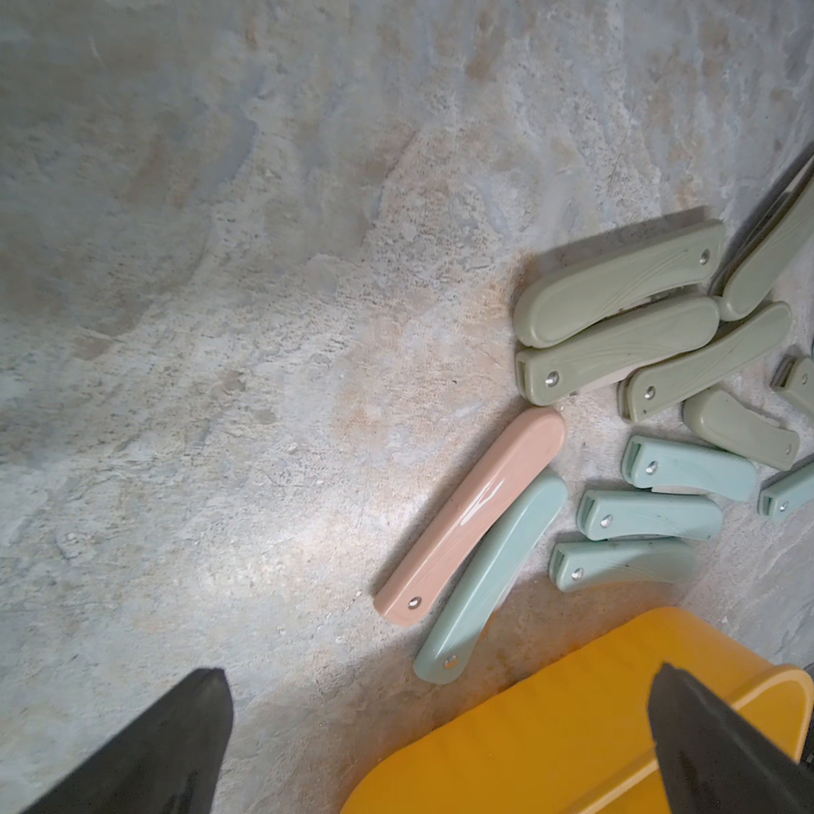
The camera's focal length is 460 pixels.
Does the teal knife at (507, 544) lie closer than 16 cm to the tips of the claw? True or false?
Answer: true
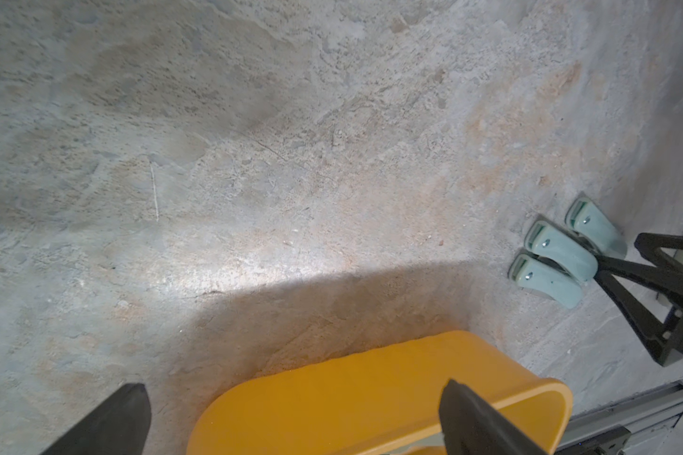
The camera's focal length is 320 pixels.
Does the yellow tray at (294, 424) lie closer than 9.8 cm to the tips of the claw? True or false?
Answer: true
